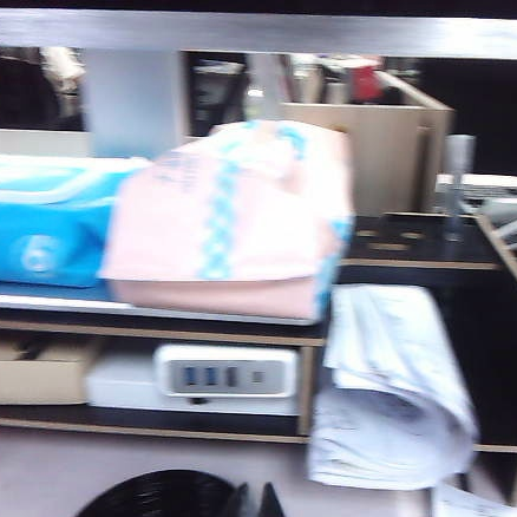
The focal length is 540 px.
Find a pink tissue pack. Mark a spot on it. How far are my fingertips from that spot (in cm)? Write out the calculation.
Where the fingertips would meet: at (259, 490), depth ≈ 9.6 cm
Pink tissue pack: at (236, 223), depth ≈ 27.1 cm
Forward = object depth − fingertip depth = 27.1 − 9.6 = 17.5 cm
Right of the fingertips ≈ -2.8 cm
Down from the fingertips ≈ -6.7 cm
Straight-line distance = √(forward² + right² + down²) = √(17.5² + (-2.8)² + (-6.7)²) = 18.9 cm
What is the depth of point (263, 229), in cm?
27.0
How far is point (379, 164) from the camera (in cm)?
46.5
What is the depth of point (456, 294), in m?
0.401
